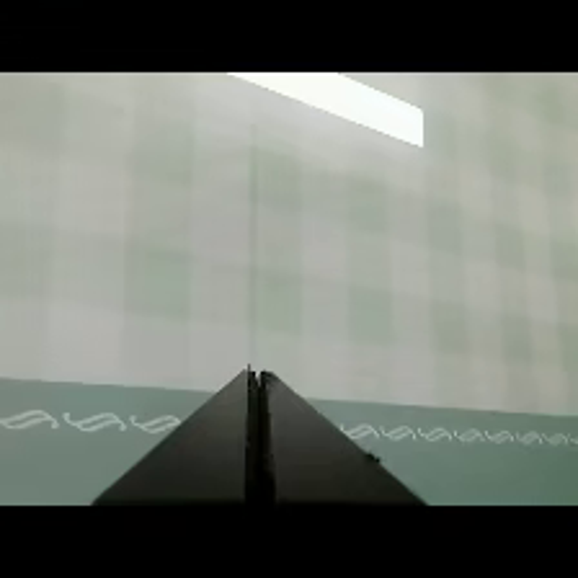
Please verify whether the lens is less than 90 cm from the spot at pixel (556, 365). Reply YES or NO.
YES
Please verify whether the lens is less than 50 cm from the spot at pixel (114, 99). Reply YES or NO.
YES
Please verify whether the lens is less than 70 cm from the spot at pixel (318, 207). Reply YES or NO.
YES
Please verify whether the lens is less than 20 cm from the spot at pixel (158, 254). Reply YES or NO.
NO
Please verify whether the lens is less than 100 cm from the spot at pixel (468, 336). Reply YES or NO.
YES
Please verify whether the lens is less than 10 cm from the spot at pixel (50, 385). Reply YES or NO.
NO
